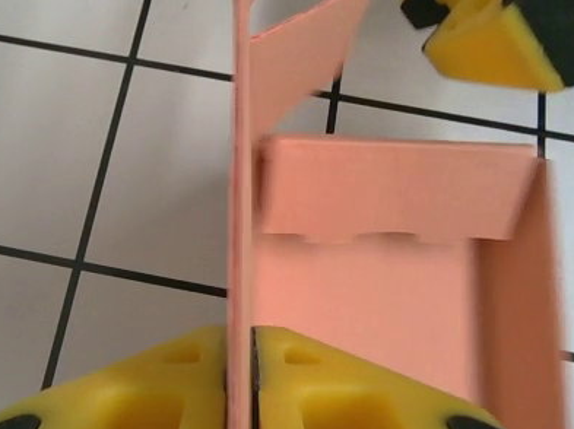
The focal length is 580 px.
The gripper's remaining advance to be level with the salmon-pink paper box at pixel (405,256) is 12.8cm.
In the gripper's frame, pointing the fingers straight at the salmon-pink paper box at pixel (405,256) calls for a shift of 6.9cm right and 7.8cm down.
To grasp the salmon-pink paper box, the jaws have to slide right.
